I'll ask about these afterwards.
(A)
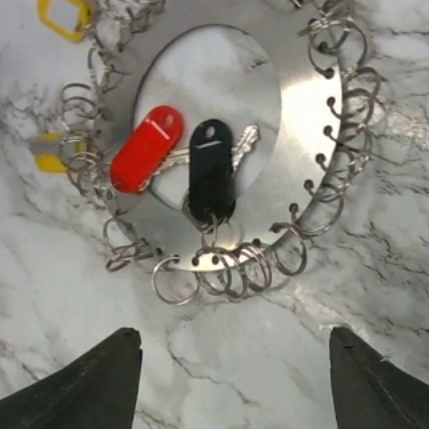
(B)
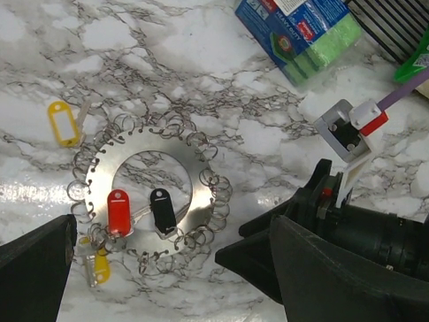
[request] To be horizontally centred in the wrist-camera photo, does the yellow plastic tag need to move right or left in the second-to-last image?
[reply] right
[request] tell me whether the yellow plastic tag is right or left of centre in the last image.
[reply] left
